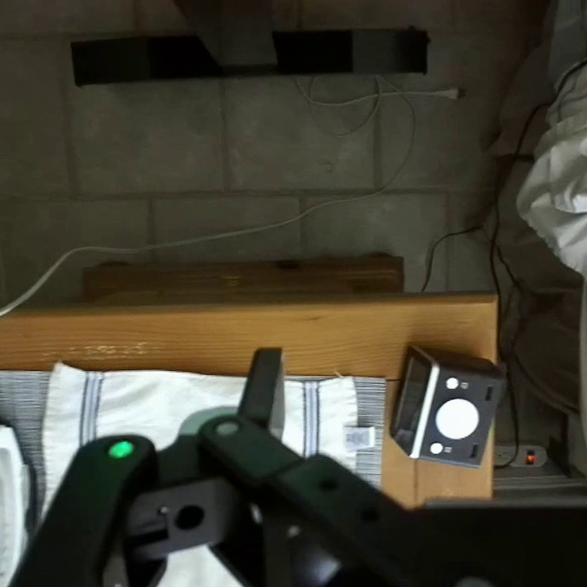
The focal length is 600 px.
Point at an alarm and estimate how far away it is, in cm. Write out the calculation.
Pixel: (457, 420)
Edges: (436, 460), (458, 353)
Apparent span = √((458 − 436)² + (460 − 353)²) = 109 px
Real span ≈ 10.5 cm
Depth = focal length × real span ÷ apparent span = 600 × 10.5 ÷ 109 = 57.8 cm
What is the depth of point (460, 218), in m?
1.28
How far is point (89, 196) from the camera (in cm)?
123.0
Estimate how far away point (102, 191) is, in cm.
122.9
